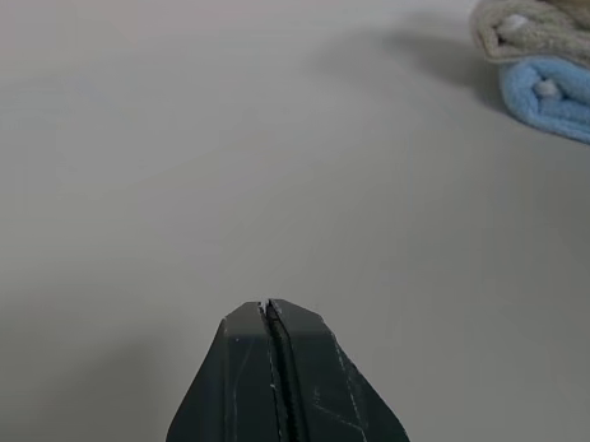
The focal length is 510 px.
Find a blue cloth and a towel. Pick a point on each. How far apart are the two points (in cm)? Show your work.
Blue cloth: pixel (568, 101), depth ≈ 30.8 cm
Towel: pixel (512, 27), depth ≈ 30.6 cm
Difference in the image plane ≈ 5.7 cm
Depth difference = 30.8 - 30.6 = 0.2 cm
Total distance = sqrt(difference in the image plane^2 + depth difference^2) = sqrt(5.7^2 + 0.2^2) = 5.7 cm
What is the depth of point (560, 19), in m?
0.298
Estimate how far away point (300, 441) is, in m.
0.061
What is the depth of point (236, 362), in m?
0.071
